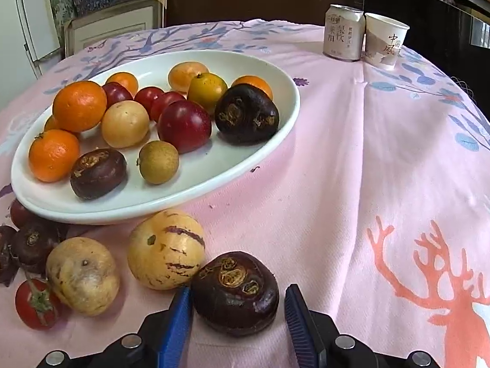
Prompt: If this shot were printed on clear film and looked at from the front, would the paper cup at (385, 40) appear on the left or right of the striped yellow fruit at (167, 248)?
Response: Right

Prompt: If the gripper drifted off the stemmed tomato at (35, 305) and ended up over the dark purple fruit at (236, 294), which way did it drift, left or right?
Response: Right

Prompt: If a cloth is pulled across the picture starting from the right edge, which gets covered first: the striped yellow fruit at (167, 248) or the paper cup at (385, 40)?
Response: The paper cup

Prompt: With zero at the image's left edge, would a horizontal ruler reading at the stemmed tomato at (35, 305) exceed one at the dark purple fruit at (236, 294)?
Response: No

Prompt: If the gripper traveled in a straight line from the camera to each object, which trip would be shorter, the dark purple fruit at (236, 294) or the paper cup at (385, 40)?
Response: The dark purple fruit

